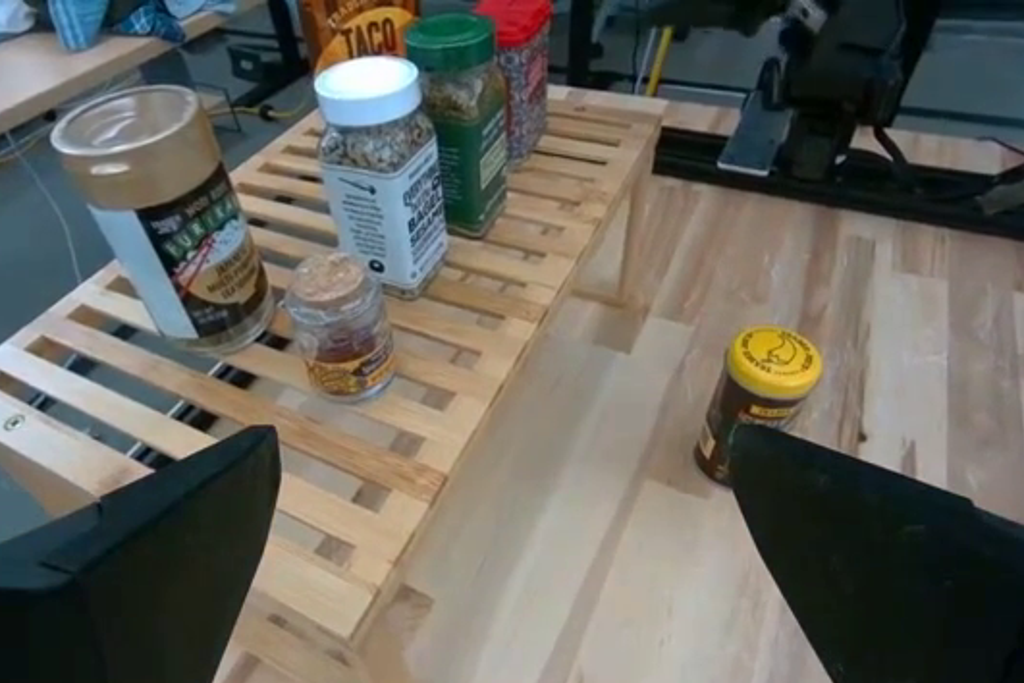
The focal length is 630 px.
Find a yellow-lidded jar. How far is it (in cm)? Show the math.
Location: (774, 363)
Edge pixels: (720, 382), (784, 425)
Apparent span = √((784 - 720)² + (425 - 382)²) = 77 px
Physical span ≈ 4.4 cm
Distance from the camera = focal length × physical span / apparent span = 630 × 4.4 / 77 = 36.0 cm
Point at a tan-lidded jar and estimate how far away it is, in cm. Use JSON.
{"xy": [135, 137], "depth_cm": 23.6}
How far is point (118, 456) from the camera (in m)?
0.270
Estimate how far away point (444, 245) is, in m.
0.335
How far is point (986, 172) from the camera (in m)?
0.665
